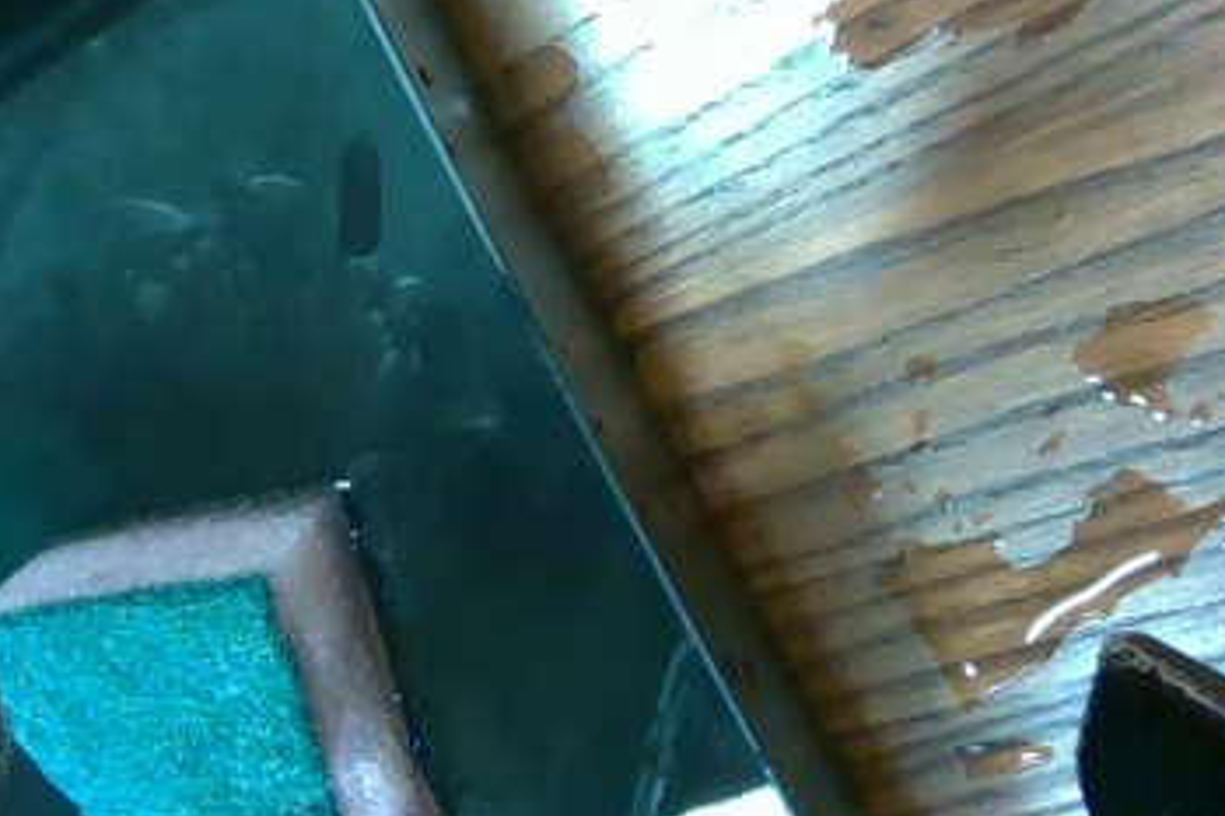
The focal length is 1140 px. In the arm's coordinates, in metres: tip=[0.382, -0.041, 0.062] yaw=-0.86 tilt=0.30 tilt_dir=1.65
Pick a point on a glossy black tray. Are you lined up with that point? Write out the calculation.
Glossy black tray: pixel (50, 267)
Spot straight below the gripper: (638, 454)
Error right in the image ≈ -0.097 m
Error up in the image ≈ 0.015 m
Image right, in the arm's axes = (cos(yaw), sin(yaw)) = (cos(-0.86), sin(-0.86)) = (0.652, -0.758)
Image up, in the arm's axes = (-sin(yaw), cos(yaw)) = (0.758, 0.652)
Move = error right × image right + error up × image up = -0.097 × (0.652, -0.758) + 0.015 × (0.758, 0.652) = (-0.052, 0.083) m
Target = tip + move = (0.382, -0.041) + (-0.052, 0.083) = (0.330, 0.042) m
Distance to move = √((-0.052)² + 0.083²) = 0.098 m
Lined up (within 0.02 m)? 0.098 ≥ 0.02, so no
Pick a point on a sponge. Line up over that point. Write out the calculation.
Sponge: pixel (183, 646)
Spot straight below the gripper: (638, 454)
Error right in the image ≈ -0.060 m
Error up in the image ≈ -0.029 m
Image right, in the arm's axes = (cos(yaw), sin(yaw)) = (cos(-0.86), sin(-0.86)) = (0.652, -0.758)
Image up, in the arm's axes = (-sin(yaw), cos(yaw)) = (0.758, 0.652)
Move = error right × image right + error up × image up = -0.060 × (0.652, -0.758) + (-0.029) × (0.758, 0.652) = (-0.061, 0.027) m
Target = tip + move = (0.382, -0.041) + (-0.061, 0.027) = (0.321, -0.014) m
Distance to move = √((-0.061)² + 0.027²) = 0.067 m
Lined up to begin with (within 0.02 m)? 0.067 ≥ 0.02, so no
